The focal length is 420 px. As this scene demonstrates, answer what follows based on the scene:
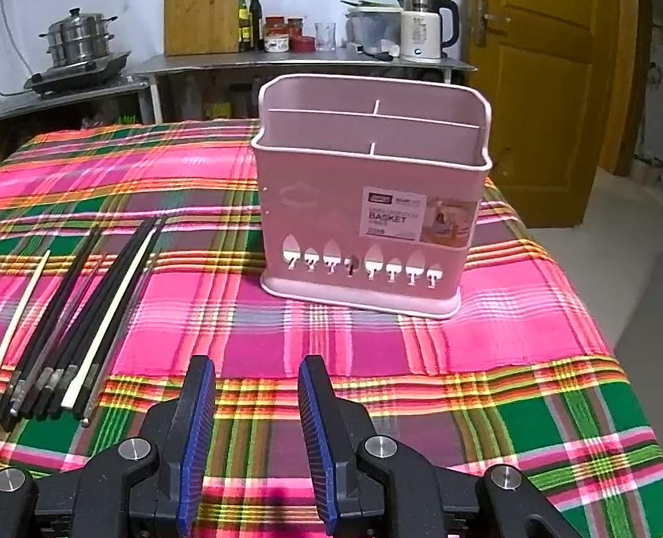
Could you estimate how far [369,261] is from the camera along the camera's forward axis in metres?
0.28

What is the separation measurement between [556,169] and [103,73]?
189.5 cm

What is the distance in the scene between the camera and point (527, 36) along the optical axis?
1.32 metres

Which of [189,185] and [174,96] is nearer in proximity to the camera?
[189,185]

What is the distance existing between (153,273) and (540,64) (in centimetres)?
169.4

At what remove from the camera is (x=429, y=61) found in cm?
124.4

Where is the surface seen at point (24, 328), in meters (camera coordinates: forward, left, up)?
(0.248, 0.227, -0.046)

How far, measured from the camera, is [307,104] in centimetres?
30.5

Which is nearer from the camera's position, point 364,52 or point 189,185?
point 189,185

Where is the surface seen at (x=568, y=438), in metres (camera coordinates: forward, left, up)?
(0.199, -0.142, -0.095)

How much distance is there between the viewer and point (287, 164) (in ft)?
0.79

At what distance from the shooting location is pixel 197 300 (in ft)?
0.94

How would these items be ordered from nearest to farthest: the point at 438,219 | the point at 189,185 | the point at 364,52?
the point at 438,219 < the point at 189,185 < the point at 364,52

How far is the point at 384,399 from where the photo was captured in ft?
0.74

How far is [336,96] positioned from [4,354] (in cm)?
31.4

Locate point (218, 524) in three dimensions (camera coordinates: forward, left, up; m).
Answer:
(0.160, 0.046, -0.118)

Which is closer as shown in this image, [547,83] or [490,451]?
[490,451]

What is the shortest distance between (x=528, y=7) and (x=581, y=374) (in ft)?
5.24

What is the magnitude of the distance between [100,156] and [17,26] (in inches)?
58.47

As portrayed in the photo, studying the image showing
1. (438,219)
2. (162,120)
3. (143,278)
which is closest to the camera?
(438,219)

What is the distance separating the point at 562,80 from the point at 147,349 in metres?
1.84

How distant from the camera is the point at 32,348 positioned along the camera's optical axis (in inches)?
8.99

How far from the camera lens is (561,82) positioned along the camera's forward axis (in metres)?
1.45
